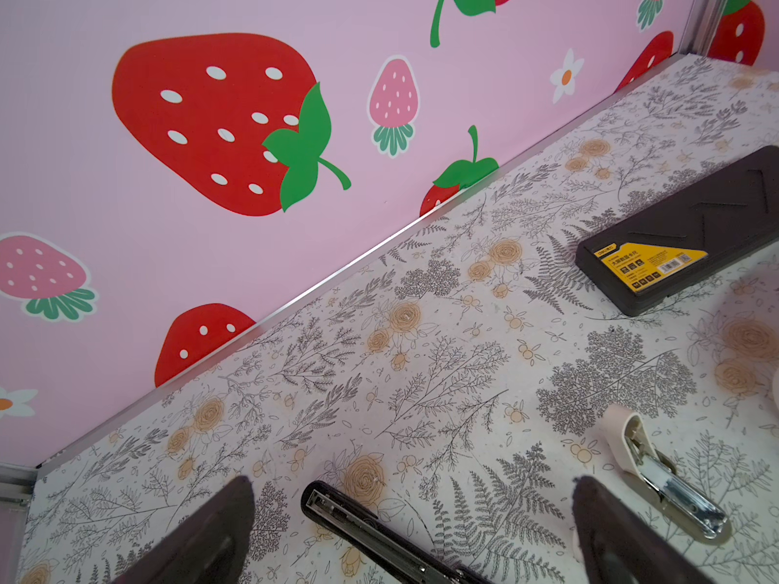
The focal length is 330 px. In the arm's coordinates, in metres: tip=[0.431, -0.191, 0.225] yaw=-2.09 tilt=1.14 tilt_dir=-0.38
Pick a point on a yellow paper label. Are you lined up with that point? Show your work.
Yellow paper label: pixel (641, 264)
Going straight down, the gripper lands at: (490, 544)
Gap right in the image ≈ 0.182 m
Gap up in the image ≈ 0.209 m
Image right, in the arm's axes = (cos(yaw), sin(yaw)) = (cos(-2.09), sin(-2.09)) = (-0.496, -0.868)
Image up, in the arm's axes = (-sin(yaw), cos(yaw)) = (0.868, -0.496)
Move = gap right · image right + gap up · image up = 0.182 · (-0.496, -0.868) + 0.209 · (0.868, -0.496) = (0.091, -0.262) m
Target = tip + move = (0.431, -0.191) + (0.091, -0.262) = (0.522, -0.453) m
Distance to move = √(0.091² + (-0.262)²) = 0.277 m
Lined up (within 0.02 m)? 0.277 ≥ 0.02, so no
